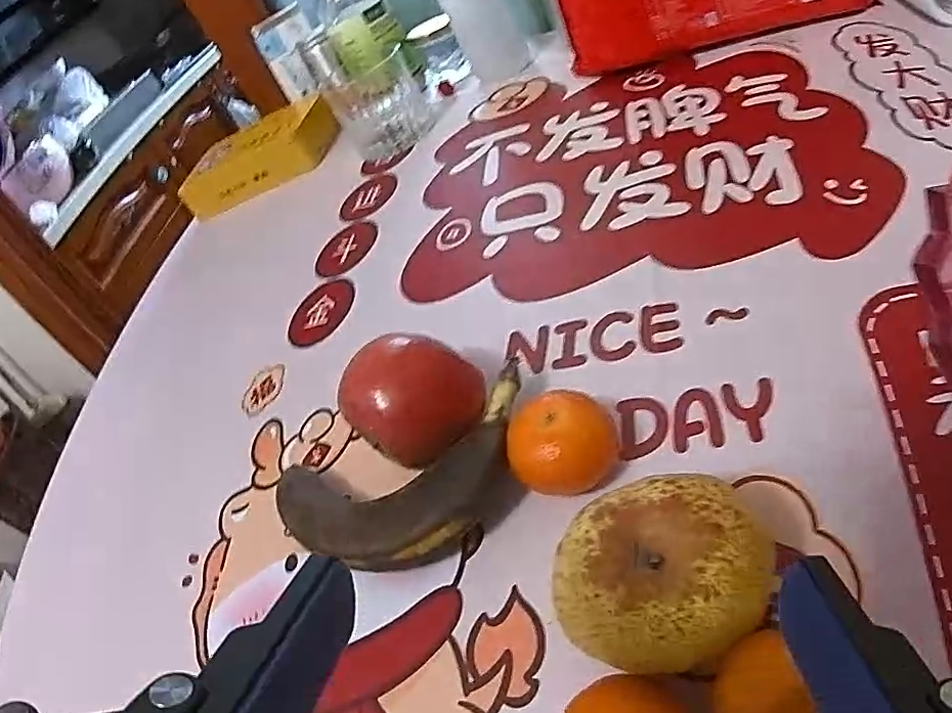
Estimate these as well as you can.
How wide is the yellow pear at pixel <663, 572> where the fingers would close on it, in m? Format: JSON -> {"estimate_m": 0.069}
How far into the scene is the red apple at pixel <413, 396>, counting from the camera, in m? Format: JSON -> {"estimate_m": 0.258}
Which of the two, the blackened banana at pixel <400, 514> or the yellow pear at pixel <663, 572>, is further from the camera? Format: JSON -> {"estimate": "blackened banana"}
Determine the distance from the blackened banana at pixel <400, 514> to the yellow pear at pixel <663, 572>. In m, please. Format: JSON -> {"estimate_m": 0.123}
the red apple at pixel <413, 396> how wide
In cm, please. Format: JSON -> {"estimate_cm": 6.0}
